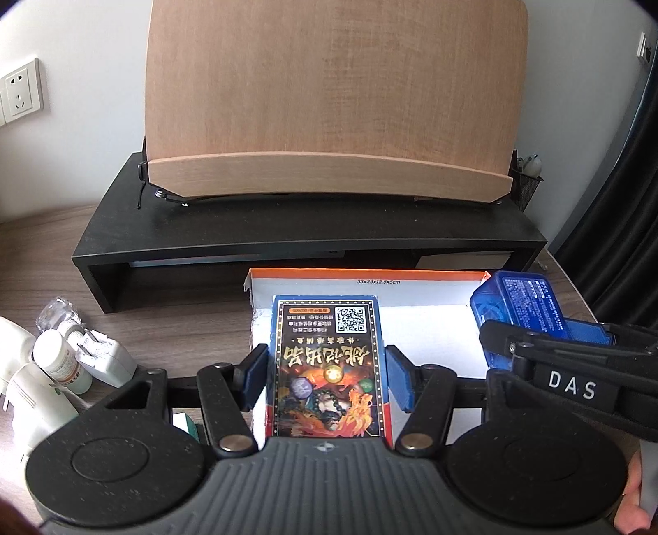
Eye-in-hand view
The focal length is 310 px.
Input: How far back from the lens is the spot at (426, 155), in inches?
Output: Its depth is about 11.0 inches.
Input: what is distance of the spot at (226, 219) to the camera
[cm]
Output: It's roughly 23.6 centimeters from the lens.
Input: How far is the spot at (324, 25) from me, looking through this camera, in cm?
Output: Somewhere near 19.1 centimeters.
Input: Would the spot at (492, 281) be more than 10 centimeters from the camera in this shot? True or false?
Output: true
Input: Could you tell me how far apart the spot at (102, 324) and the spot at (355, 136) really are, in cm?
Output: approx 29.5 centimeters
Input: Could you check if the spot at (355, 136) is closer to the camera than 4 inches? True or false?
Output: false
